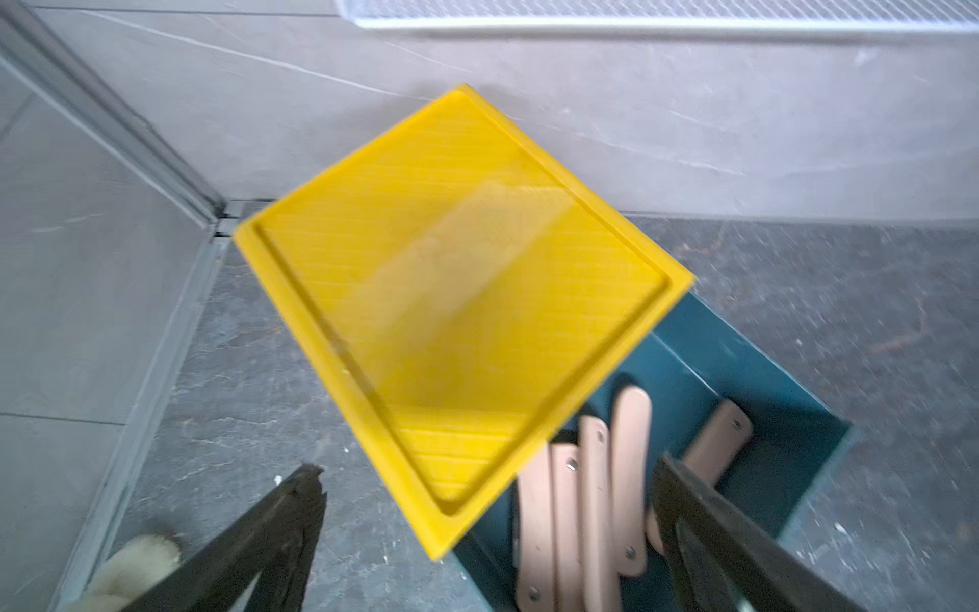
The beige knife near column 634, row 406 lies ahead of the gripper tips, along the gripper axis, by 10.3 centimetres.
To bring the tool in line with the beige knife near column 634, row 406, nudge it right.
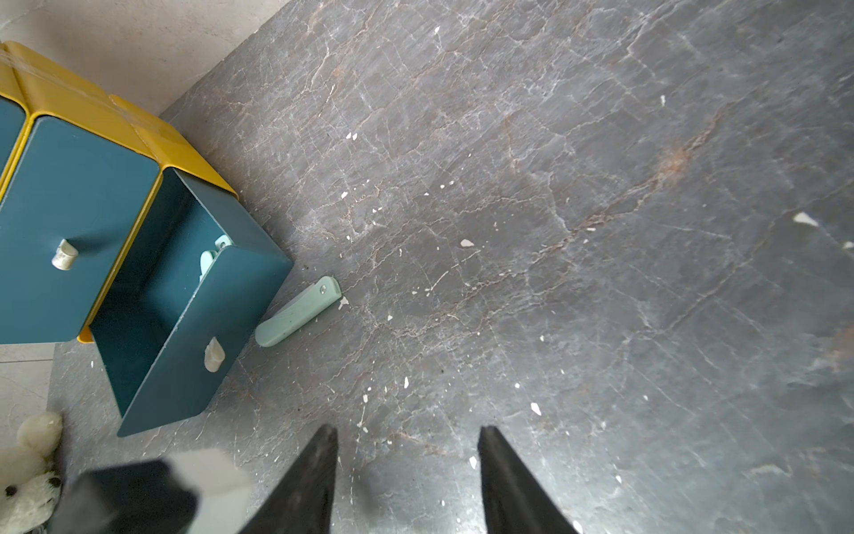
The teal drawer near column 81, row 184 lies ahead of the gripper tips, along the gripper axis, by 16.6 centimetres.
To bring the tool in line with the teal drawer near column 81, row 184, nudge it left.
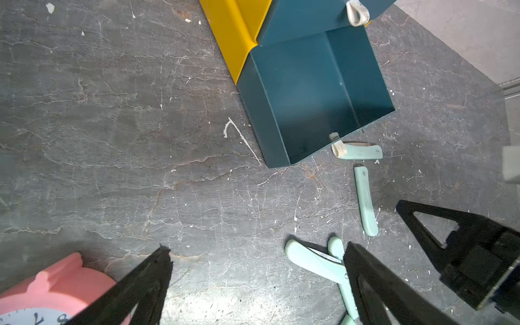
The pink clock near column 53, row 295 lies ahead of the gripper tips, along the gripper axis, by 1.0 centimetres.
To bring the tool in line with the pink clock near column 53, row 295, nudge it left.
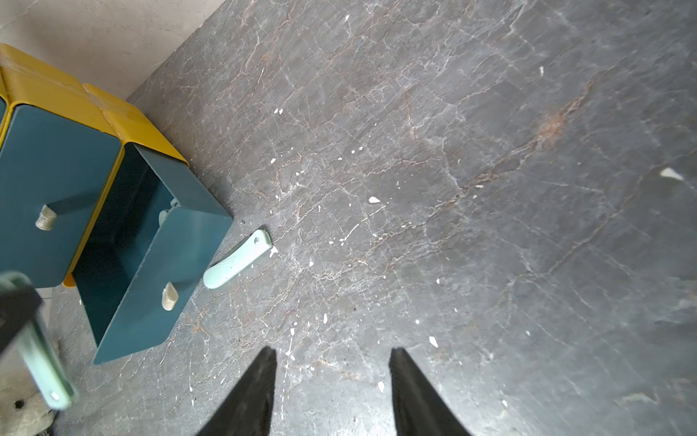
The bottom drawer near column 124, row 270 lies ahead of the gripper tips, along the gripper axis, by 21.8 centimetres.
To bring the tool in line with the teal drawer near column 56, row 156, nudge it left.
